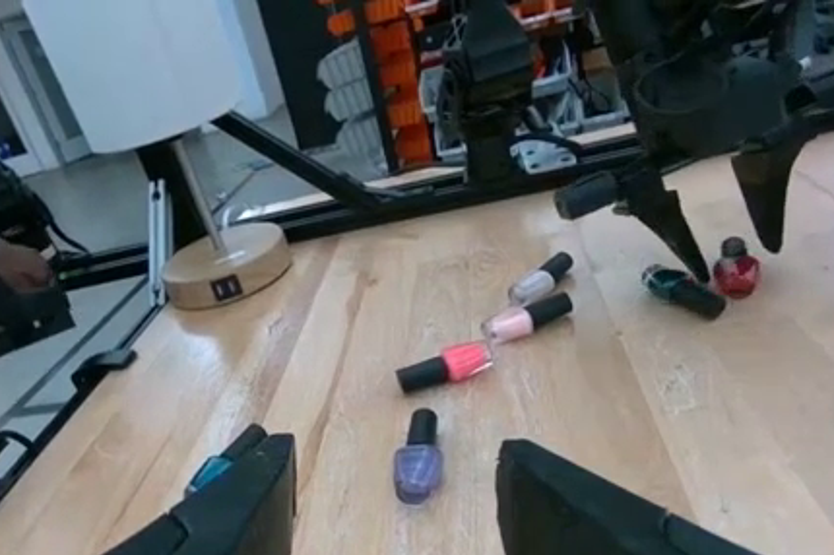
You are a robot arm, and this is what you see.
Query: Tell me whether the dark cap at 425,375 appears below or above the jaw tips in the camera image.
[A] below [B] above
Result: [B]
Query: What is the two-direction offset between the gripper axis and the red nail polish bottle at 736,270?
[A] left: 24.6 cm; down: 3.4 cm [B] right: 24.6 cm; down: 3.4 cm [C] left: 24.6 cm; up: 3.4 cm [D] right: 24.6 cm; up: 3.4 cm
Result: [B]
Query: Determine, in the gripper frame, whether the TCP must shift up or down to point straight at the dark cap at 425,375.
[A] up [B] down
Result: [B]
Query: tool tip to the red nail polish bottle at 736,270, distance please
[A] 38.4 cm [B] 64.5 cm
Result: [A]
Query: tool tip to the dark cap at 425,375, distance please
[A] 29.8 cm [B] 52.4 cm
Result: [A]
